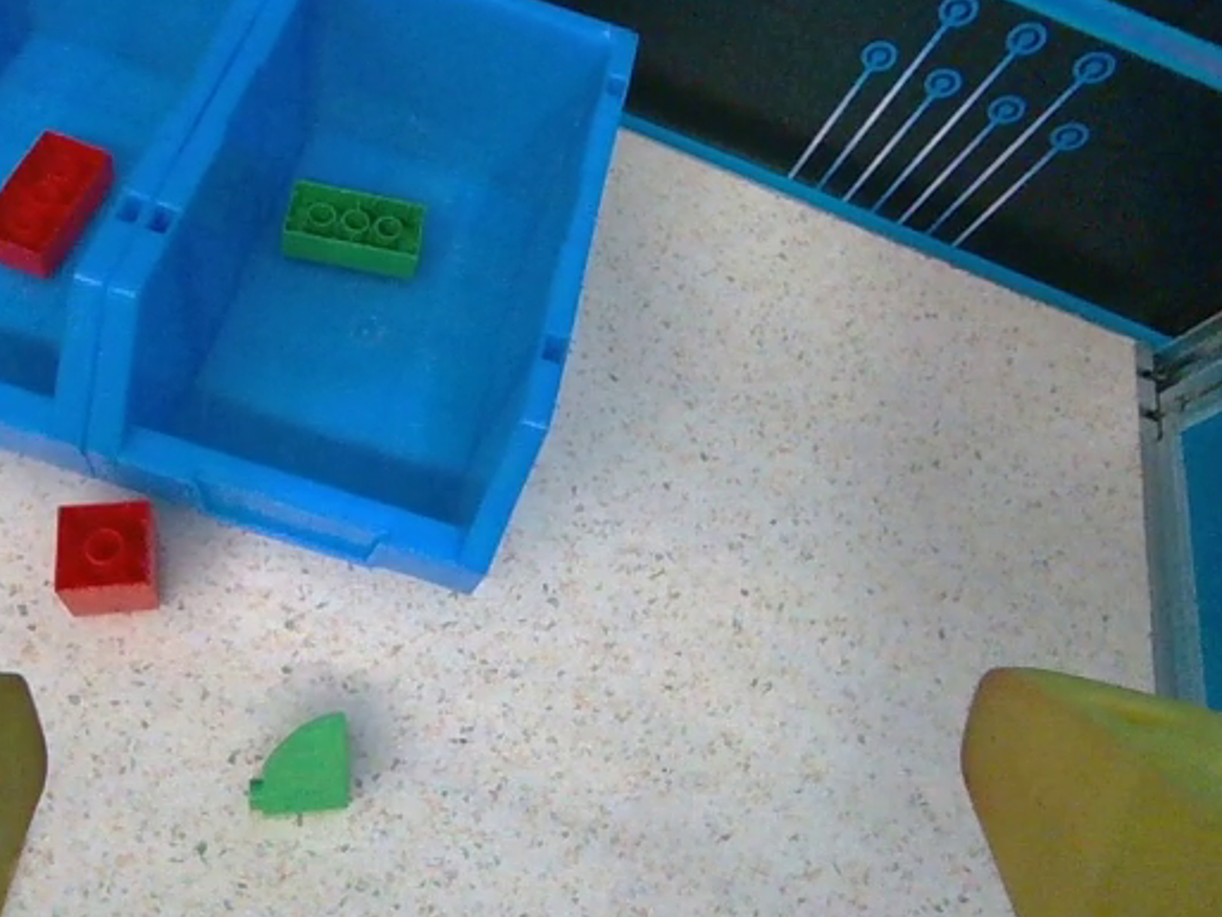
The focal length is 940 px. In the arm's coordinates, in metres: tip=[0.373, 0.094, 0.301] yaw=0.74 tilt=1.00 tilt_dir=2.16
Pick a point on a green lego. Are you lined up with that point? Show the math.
Green lego: pixel (337, 227)
Spot straight below the gripper: (319, 860)
Gap right in the picture ~ -0.014 m
Gap up in the picture ~ 0.270 m
Picture right, in the arm's axes = (cos(yaw), sin(yaw)) = (cos(0.74), sin(0.74)) = (0.738, 0.674)
Picture up, in the arm's axes = (-sin(yaw), cos(yaw)) = (-0.674, 0.738)
Move = gap right * picture right + gap up * picture up = -0.014 * (0.738, 0.674) + 0.270 * (-0.674, 0.738) = (-0.192, 0.190) m
Goal = tip + move = (0.373, 0.094) + (-0.192, 0.190) = (0.181, 0.284) m
Length of the move = sqrt((-0.192)**2 + 0.190**2) = 0.270 m
Lined up (within 0.02 m)? 0.270 >= 0.02, so no
